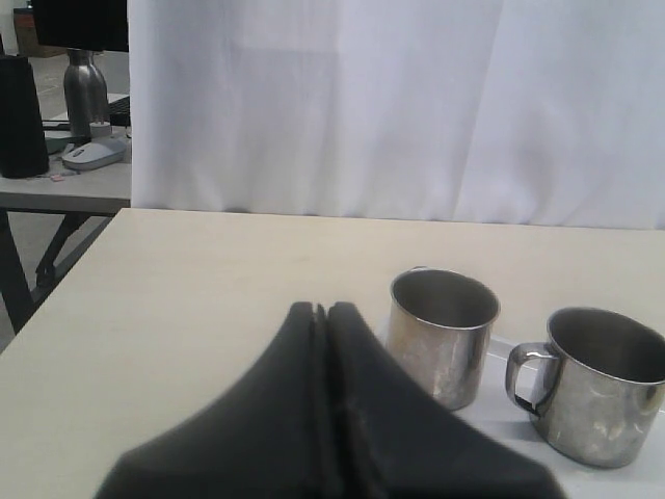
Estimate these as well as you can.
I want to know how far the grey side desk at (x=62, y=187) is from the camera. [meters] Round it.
Depth: 0.79 m.
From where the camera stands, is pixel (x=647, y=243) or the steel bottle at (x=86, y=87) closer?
Pixel (x=647, y=243), it seems.
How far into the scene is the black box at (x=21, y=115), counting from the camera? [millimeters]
789 mm, roughly.
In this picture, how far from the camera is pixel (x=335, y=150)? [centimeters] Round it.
Pixel (x=335, y=150) sits about 66 cm away.
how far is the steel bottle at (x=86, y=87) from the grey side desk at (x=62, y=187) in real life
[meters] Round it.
It comes to 0.29 m.
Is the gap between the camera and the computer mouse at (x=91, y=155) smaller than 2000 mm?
yes
